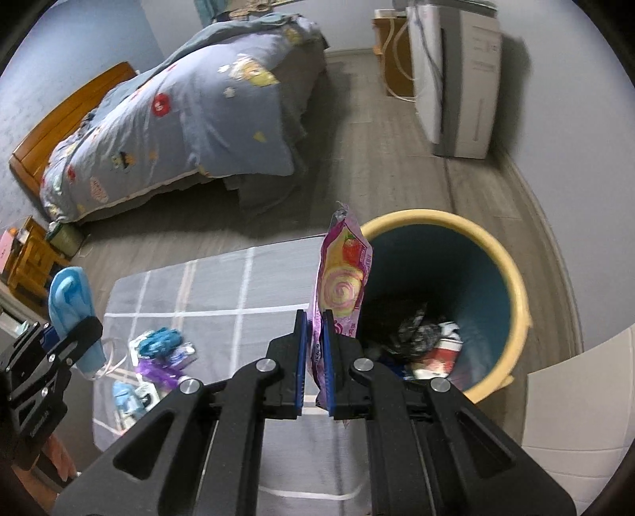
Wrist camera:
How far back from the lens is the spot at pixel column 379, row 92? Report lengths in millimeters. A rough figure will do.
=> 1189 millimetres
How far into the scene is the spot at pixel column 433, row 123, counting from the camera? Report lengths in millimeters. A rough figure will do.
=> 679 millimetres
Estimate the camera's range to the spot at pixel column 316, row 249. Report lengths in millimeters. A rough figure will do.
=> 356 millimetres
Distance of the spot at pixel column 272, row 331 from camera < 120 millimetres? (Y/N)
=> N
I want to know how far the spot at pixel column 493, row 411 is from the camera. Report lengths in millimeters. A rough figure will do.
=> 330 millimetres
